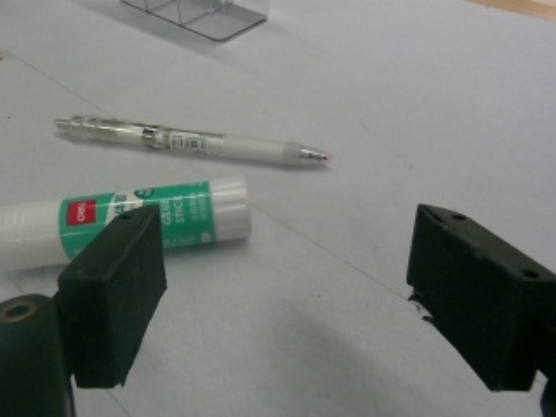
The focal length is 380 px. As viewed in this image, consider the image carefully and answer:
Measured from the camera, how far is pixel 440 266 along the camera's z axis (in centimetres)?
8.7

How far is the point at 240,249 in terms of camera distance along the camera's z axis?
0.158 meters

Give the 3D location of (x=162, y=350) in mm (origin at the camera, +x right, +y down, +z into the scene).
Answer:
(-40, 49, 129)

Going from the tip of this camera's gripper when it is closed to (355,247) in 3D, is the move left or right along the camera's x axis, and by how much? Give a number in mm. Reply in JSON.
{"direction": "right", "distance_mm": 31}

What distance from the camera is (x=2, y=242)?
0.131 m

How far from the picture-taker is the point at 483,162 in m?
0.202

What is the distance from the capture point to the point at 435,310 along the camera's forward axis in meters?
0.089

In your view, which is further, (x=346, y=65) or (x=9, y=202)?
(x=346, y=65)

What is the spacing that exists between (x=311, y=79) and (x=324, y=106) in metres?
0.031

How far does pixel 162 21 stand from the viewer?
11.68 inches

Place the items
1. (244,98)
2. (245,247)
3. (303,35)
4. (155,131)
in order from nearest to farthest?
(245,247) → (155,131) → (244,98) → (303,35)

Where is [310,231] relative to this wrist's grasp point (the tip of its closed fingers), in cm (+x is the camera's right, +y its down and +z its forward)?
(1.2, 0.4, 5.3)

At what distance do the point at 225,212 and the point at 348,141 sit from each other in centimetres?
9.4

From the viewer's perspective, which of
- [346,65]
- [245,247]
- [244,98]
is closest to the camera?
[245,247]

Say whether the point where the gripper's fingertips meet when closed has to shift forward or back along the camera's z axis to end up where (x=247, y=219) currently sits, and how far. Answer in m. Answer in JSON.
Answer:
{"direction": "forward", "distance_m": 0.033}

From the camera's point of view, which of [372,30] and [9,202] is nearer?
[9,202]

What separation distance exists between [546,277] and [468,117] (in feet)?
0.598

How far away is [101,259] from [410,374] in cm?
10.9

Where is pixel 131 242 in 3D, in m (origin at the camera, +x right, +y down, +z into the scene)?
(-0.030, 0.007, 0.075)

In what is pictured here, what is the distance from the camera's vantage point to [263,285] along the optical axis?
0.484 feet

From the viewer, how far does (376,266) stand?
6.17 inches

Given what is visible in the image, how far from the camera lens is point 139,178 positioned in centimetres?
18.3

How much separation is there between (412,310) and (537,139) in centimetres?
13.8

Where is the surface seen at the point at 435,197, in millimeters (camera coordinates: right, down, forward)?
(74, -5, 184)

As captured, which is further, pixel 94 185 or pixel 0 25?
pixel 0 25

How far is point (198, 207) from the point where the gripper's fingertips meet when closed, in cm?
4.3

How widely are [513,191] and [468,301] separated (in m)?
0.135
